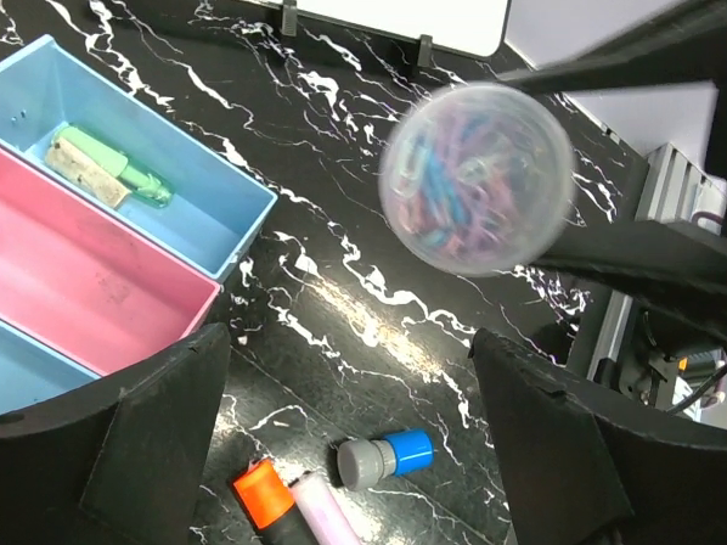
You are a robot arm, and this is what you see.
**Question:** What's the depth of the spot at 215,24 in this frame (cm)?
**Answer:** 43 cm

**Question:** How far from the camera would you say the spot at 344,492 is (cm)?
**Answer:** 33 cm

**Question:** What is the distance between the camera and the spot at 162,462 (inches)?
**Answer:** 4 in

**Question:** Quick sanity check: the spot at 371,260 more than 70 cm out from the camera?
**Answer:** No

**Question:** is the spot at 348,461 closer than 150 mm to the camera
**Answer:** No

